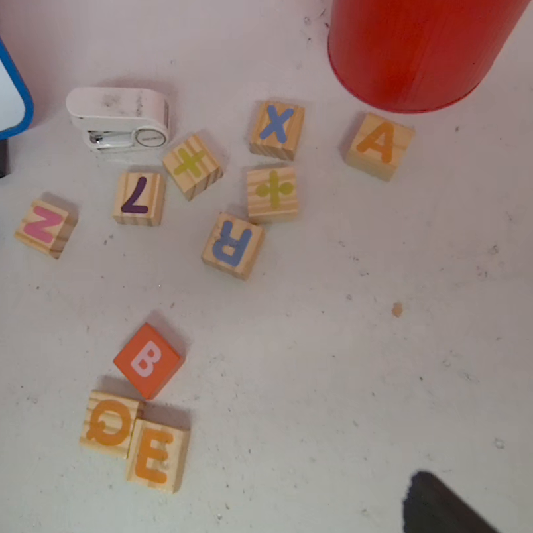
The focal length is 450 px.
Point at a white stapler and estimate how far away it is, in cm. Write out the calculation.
Location: (122, 117)
Edges: (72, 119), (168, 119)
Span in the image = 168 - 72 = 96 px
True span ≈ 6.3 cm
Depth = focal length × true span / span in the image = 450 × 6.3 / 96 = 29.5 cm
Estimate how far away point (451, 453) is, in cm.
23.2
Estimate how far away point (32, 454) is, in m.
0.272
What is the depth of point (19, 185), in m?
0.334
